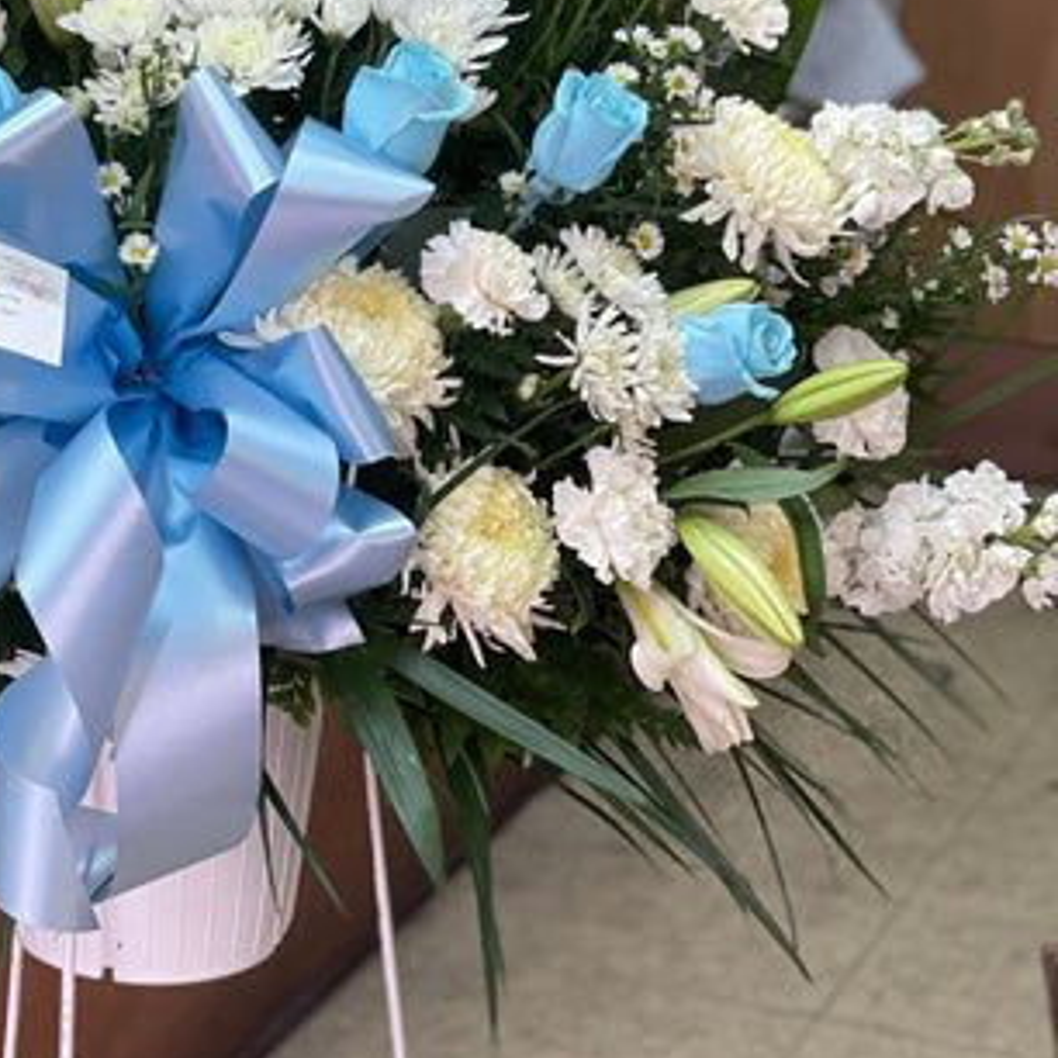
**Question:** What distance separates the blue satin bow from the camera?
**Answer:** ~2.13 m.

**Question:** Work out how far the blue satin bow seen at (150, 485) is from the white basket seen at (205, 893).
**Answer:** ~0.27 m.

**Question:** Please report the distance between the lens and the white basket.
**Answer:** ~2.30 m.

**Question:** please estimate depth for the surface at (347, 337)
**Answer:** ~2.13 m.

